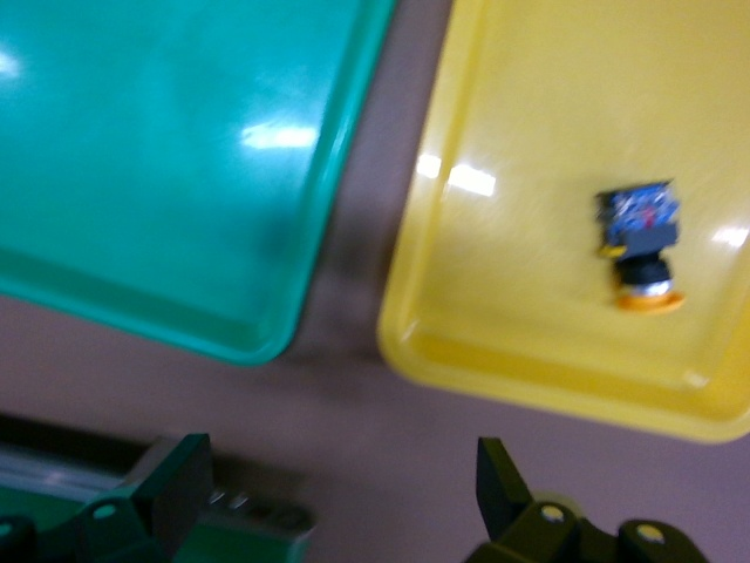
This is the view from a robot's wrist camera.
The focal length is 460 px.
### To put the green tray at [176, 131] dead centre, is aiming the camera a bit more to the right the correct fix?
no

### If only the left half of the picture were kept, would the part of the green tray at [176, 131] be cropped out?
no

